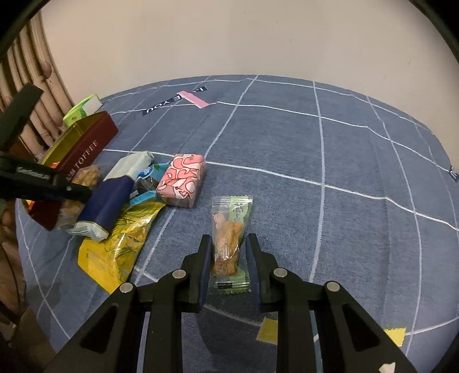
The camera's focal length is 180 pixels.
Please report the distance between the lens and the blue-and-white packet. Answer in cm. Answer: 13.8 cm
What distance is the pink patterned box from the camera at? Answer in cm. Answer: 14.5 cm
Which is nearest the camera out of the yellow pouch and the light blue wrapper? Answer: the yellow pouch
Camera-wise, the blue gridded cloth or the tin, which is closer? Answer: the blue gridded cloth
